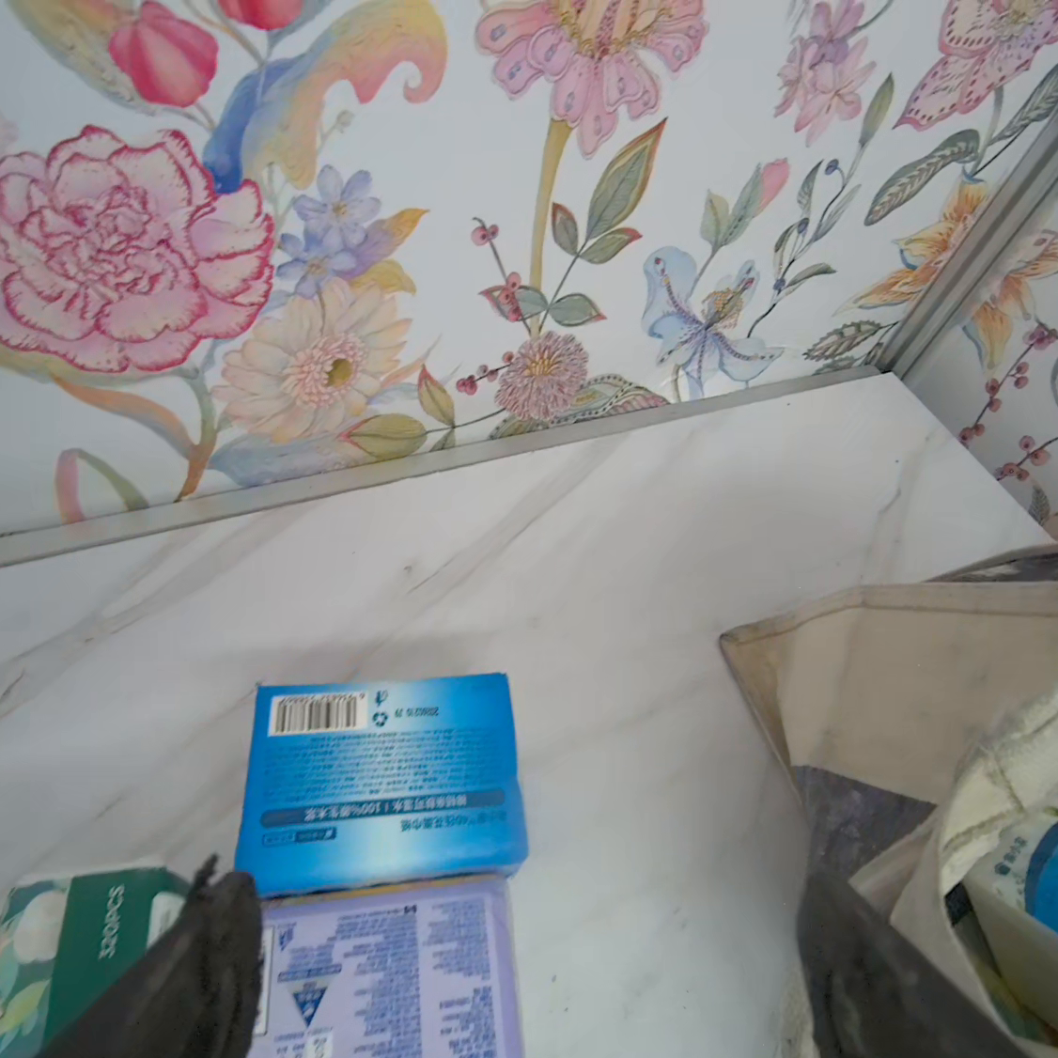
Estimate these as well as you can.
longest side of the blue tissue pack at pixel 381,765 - 127 mm.
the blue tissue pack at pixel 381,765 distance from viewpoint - 307 mm.
